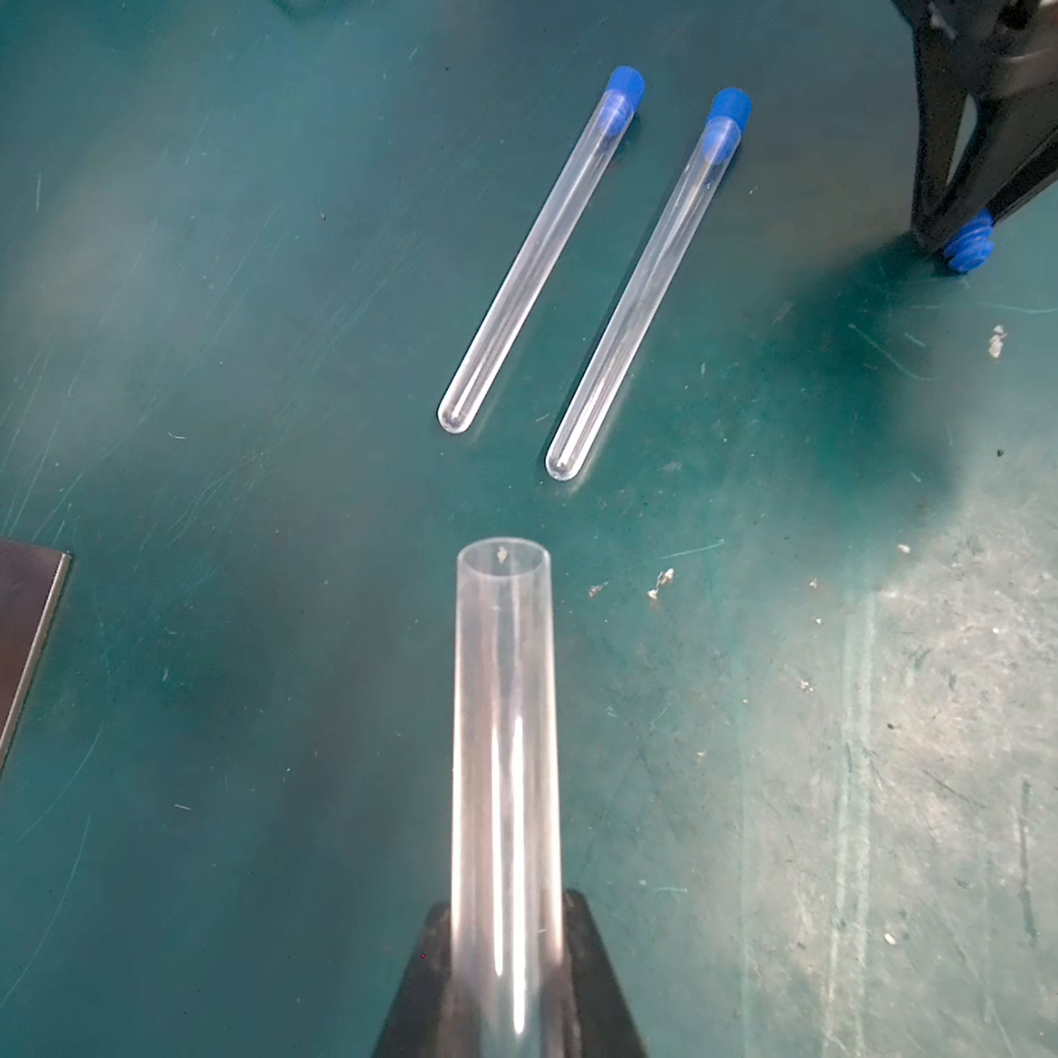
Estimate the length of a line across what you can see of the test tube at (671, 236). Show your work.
Actual size: about 16.2 cm
Edges: (556, 479), (740, 91)
Size in the image = sqrt((740 - 556)^2 + (479 - 91)^2) = 429 px
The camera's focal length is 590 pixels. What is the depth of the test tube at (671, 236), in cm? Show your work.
Depth = focal length * actual size / size in the image = 590 * 16.2 / 429 = 22.3 cm
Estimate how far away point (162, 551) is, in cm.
25.3
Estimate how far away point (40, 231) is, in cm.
30.5
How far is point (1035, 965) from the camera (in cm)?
17.1
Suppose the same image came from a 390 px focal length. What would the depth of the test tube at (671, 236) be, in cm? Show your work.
Depth = focal length * actual size / size in the image = 390 * 16.2 / 429 = 14.7 cm
